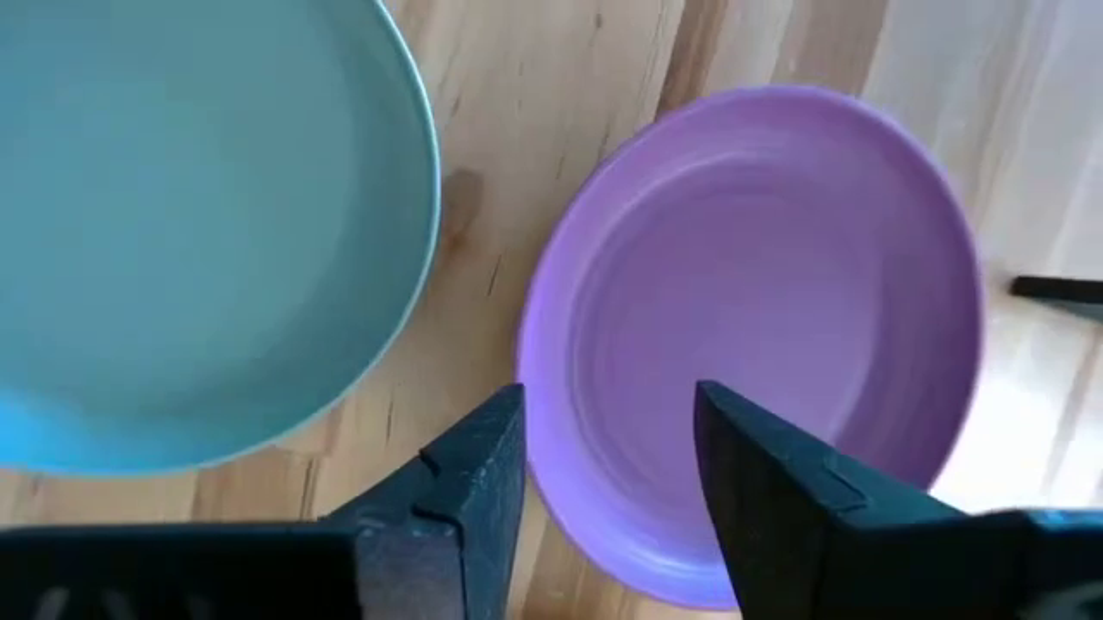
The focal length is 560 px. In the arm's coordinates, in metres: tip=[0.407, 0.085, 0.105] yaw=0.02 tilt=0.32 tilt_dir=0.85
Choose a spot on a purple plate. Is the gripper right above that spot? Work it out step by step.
Purple plate: pixel (760, 260)
Going straight down, the gripper lands at: (538, 333)
Error right in the image ~ 0.099 m
Error up in the image ~ 0.023 m
Image right, in the arm's axes = (cos(yaw), sin(yaw)) = (cos(0.02), sin(0.02)) = (1.000, 0.020)
Image up, in the arm's axes = (-sin(yaw), cos(yaw)) = (-0.020, 1.000)
Move = error right * image right + error up * image up = 0.099 * (1.000, 0.020) + 0.023 * (-0.020, 1.000) = (0.099, 0.025) m
Goal = tip + move = (0.407, 0.085) + (0.099, 0.025) = (0.506, 0.110) m
Length of the move = sqrt(0.099**2 + 0.025**2) = 0.102 m
Lined up (within 0.02 m)? 0.102 >= 0.02, so no
